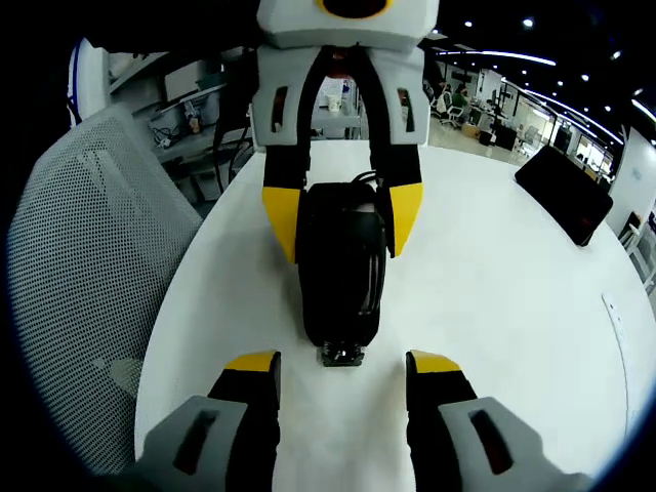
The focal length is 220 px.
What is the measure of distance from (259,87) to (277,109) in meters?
0.017

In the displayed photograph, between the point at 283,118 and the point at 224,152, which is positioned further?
the point at 224,152

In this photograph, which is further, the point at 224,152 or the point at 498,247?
the point at 224,152

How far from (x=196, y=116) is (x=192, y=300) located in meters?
1.239

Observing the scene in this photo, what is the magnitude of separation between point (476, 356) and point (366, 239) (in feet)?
0.411

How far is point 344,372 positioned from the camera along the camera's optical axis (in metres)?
0.123

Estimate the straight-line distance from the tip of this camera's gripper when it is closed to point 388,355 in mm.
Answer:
32

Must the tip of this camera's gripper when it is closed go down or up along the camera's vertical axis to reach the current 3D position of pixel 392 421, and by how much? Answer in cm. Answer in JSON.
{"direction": "down", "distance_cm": 4.1}

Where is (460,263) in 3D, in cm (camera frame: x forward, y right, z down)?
(18.5, 11.9, 1.2)

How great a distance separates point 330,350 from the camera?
119 millimetres

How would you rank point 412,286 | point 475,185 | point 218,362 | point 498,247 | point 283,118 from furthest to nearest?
1. point 475,185
2. point 498,247
3. point 412,286
4. point 218,362
5. point 283,118

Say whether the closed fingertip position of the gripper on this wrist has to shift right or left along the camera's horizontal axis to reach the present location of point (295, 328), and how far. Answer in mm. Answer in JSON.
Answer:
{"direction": "left", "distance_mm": 33}

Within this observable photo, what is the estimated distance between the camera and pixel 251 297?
16.1 cm

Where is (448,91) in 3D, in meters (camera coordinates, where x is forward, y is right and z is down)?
(3.392, 2.492, -3.570)

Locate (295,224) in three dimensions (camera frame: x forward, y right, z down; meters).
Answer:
(0.115, -0.022, -0.014)

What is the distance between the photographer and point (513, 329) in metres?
0.133

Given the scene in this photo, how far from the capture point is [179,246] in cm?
20.3

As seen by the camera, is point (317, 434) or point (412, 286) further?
point (412, 286)

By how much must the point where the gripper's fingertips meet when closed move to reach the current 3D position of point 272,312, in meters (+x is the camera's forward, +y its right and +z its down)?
(0.027, -0.052, -0.017)

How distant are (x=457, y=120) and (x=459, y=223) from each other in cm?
505.1

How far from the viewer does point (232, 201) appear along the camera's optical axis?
260mm

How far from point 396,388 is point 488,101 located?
19.234ft

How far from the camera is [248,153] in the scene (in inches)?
51.08

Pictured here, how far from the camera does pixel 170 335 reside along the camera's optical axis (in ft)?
0.424

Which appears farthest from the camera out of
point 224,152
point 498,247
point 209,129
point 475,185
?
point 224,152

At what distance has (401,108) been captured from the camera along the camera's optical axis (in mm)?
94

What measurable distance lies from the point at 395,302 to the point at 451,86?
6013mm
